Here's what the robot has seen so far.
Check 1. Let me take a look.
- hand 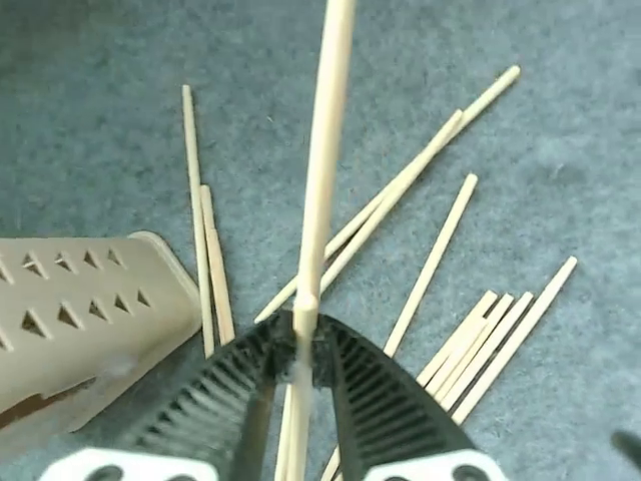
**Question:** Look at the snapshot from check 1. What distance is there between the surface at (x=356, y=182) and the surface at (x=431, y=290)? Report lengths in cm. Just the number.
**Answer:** 7.0

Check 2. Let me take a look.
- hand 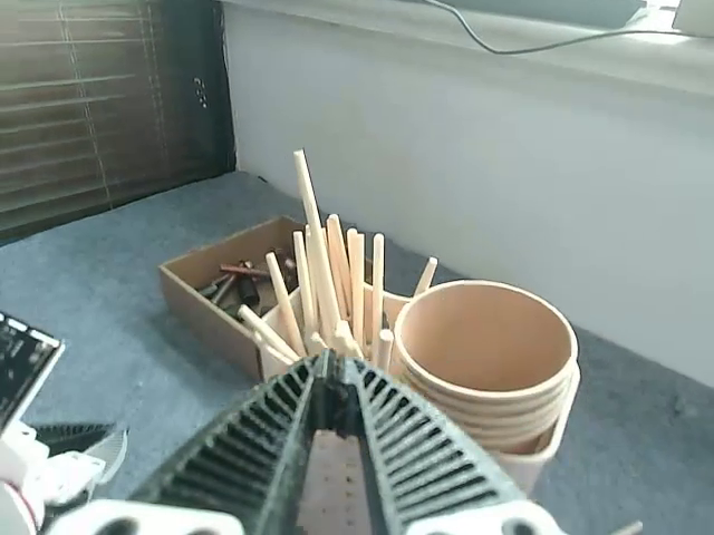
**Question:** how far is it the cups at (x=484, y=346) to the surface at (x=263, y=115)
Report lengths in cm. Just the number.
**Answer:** 54.0

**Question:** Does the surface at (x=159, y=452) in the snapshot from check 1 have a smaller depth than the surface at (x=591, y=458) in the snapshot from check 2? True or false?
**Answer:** True.

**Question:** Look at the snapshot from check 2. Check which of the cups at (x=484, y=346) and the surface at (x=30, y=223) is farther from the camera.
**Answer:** surface at (x=30, y=223)

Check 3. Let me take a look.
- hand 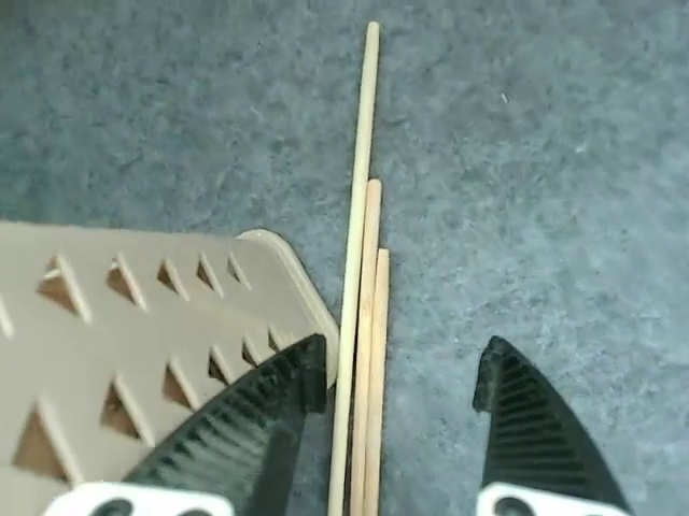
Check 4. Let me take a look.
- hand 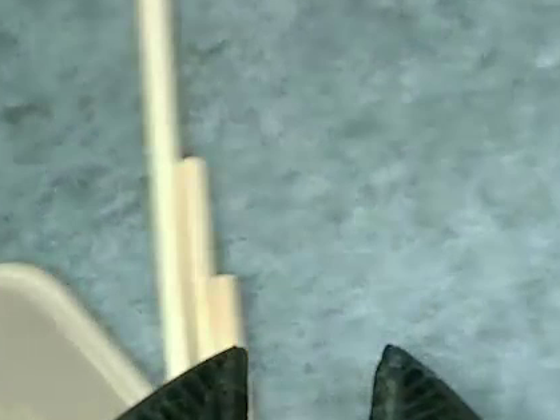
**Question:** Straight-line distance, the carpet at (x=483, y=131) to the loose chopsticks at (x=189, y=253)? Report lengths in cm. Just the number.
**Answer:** 6.7

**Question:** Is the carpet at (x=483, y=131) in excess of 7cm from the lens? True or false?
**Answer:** True.

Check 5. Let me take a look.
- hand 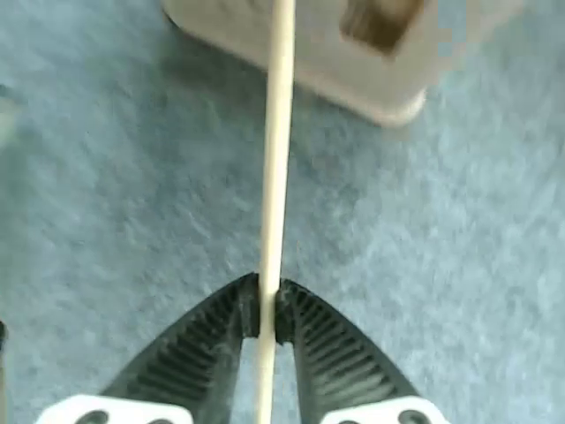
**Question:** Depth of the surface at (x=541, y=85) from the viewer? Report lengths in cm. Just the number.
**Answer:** 21.1

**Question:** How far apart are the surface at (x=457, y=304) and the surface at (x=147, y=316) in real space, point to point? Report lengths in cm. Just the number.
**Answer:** 15.9

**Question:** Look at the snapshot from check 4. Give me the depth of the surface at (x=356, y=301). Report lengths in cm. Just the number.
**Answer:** 13.0

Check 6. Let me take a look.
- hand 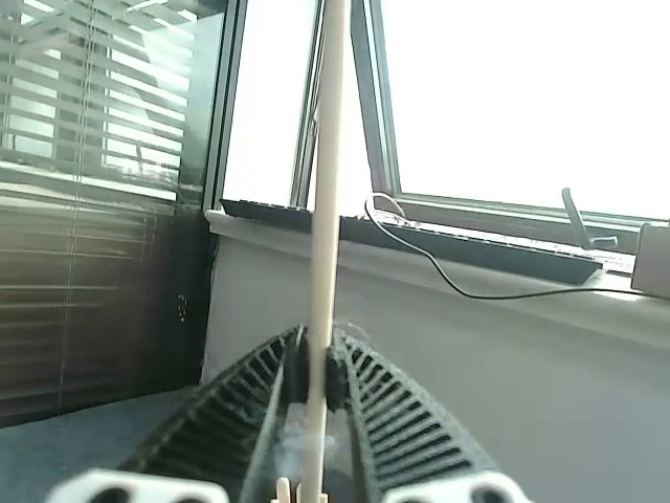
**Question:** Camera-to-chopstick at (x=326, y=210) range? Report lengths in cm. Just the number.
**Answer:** 11.3

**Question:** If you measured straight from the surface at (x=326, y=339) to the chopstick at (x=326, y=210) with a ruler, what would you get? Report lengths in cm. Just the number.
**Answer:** 3.3

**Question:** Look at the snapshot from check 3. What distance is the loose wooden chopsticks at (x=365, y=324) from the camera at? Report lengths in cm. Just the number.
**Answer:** 18.7

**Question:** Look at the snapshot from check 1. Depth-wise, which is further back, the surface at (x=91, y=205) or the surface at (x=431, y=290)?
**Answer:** surface at (x=91, y=205)

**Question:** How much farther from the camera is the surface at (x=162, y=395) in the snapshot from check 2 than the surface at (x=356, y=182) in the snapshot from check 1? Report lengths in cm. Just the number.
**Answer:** 15.7

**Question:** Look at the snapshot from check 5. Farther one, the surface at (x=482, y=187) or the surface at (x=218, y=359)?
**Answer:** surface at (x=482, y=187)

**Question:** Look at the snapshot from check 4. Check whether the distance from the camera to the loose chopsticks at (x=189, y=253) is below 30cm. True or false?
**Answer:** True.

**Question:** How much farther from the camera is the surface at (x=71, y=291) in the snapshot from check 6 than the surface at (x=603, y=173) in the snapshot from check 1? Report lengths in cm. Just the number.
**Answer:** 38.0

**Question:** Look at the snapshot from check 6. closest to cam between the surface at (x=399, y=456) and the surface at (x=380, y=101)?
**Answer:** surface at (x=399, y=456)

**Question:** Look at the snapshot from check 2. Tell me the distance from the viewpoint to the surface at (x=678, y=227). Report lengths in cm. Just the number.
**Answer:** 40.0

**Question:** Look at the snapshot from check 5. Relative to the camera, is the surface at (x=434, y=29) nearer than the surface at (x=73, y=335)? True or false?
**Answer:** True.

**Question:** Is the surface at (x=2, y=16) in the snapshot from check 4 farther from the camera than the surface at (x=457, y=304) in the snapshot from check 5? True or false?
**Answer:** False.

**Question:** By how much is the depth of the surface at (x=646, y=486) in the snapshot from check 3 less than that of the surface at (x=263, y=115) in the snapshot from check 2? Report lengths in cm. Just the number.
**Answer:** 52.4

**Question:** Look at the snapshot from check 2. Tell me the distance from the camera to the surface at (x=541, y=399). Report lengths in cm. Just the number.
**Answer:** 18.4

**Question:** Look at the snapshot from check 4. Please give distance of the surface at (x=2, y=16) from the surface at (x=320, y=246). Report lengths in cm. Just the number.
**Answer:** 9.1

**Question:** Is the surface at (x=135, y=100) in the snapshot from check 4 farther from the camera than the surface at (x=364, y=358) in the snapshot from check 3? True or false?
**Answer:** False.

